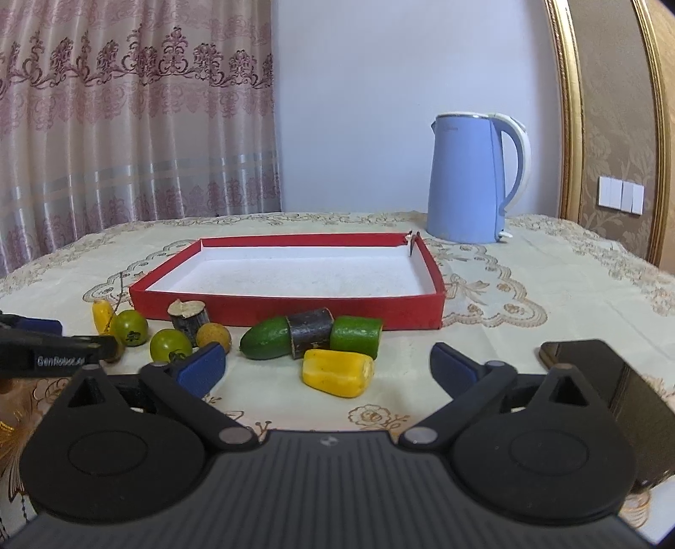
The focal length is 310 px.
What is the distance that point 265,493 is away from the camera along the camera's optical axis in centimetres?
4.2

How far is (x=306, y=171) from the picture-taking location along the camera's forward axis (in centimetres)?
141.0

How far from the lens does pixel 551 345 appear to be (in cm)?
21.6

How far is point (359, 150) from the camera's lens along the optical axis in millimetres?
1270

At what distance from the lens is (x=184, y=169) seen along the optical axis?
1066 millimetres

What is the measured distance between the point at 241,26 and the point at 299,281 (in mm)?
1400

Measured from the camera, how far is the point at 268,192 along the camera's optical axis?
4.917 feet

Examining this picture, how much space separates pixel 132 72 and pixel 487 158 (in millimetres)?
1122

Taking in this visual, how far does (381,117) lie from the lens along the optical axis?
46.21 inches

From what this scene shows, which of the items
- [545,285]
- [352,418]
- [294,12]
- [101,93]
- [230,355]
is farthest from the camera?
[294,12]

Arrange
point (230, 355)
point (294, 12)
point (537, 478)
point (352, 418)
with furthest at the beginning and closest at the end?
point (294, 12)
point (230, 355)
point (352, 418)
point (537, 478)

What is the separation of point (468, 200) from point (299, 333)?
0.410 meters

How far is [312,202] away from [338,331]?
4.233 feet

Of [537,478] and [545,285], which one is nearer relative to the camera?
[537,478]

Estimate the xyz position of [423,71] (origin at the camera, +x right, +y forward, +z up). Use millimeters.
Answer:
(339, 1004, 774)

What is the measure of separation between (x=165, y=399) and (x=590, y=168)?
107.0cm

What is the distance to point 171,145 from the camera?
39.20 inches

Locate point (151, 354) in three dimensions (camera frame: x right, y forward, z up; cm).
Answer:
(-14.3, 20.9, -6.2)

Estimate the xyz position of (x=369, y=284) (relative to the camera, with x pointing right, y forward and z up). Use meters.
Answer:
(0.037, 0.362, -0.012)

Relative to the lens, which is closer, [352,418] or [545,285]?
[352,418]

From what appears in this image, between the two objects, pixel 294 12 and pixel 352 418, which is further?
pixel 294 12

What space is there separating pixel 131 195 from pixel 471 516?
3.882 ft

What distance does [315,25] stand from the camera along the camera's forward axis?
1119 millimetres
